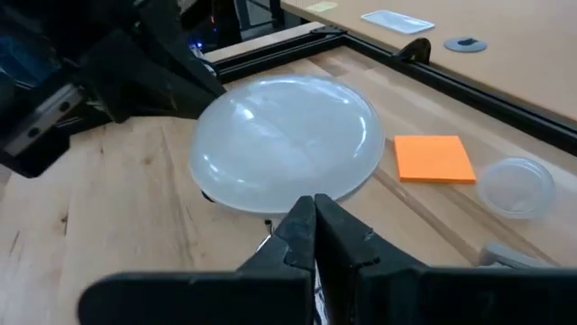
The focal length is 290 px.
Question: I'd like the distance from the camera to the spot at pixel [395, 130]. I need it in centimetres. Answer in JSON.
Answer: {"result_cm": 39.2}

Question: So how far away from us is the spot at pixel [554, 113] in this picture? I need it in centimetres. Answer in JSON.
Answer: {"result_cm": 38.7}

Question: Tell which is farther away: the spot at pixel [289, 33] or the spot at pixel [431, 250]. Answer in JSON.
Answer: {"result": "spot at pixel [289, 33]"}

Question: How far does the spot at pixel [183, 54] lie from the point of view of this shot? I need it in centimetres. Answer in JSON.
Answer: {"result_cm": 17.5}

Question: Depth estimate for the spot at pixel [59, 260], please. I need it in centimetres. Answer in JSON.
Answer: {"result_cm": 29.9}

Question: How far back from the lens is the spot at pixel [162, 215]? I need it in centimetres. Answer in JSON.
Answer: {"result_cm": 32.9}

